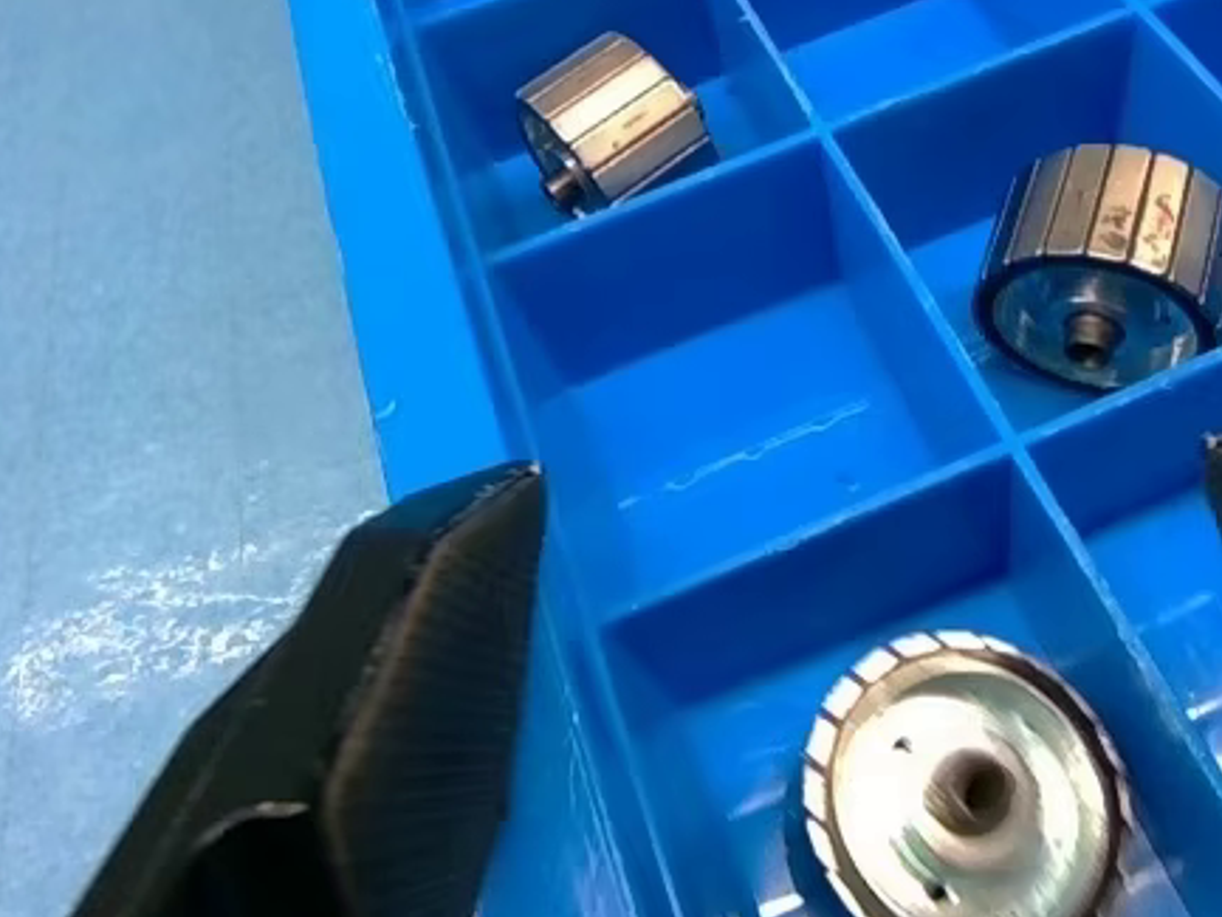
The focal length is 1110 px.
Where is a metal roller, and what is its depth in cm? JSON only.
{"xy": [1107, 280], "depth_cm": 15.2}
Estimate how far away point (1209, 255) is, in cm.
14.9
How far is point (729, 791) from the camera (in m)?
0.14
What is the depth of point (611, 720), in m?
0.11
